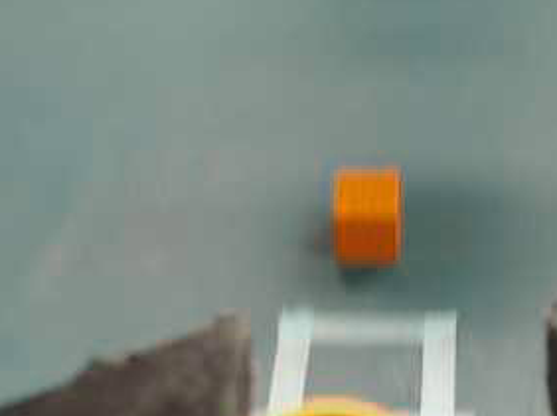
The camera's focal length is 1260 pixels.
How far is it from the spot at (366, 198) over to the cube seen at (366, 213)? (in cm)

1.1 centimetres

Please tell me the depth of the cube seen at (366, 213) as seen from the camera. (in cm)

48.6 centimetres

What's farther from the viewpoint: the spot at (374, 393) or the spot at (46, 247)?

the spot at (46, 247)

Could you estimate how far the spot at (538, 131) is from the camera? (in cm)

56.7 centimetres

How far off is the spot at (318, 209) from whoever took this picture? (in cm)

53.3 centimetres

